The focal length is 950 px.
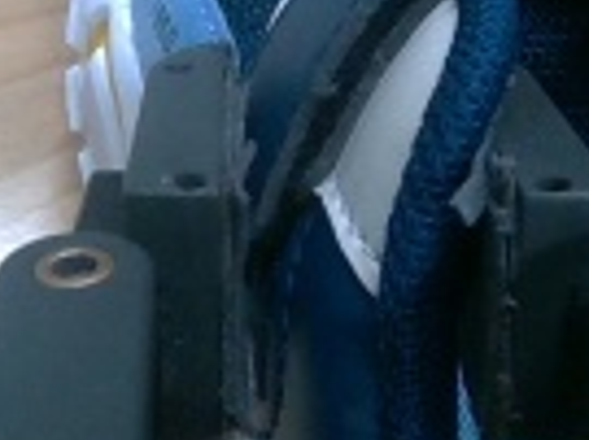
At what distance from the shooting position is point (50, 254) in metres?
0.08

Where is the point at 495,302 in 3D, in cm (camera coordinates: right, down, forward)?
(1.7, 0.7, 8.1)

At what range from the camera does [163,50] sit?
0.418ft

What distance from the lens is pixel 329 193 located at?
90 mm

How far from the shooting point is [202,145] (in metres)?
0.09

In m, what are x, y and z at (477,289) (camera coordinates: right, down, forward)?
(0.016, 0.006, 0.085)

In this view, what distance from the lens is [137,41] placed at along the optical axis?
0.14 m

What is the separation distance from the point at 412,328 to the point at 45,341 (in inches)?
1.28

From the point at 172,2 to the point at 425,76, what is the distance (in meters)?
0.05

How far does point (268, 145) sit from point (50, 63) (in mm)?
104

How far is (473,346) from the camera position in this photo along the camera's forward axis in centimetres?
8.5

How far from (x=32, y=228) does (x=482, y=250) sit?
0.10 metres

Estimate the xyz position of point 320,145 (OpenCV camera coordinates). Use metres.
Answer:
(0.002, -0.007, 0.087)

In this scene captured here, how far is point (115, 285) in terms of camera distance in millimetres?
73

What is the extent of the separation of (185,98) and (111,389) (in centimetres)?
4.1

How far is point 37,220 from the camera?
167 mm

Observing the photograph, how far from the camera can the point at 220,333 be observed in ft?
0.27
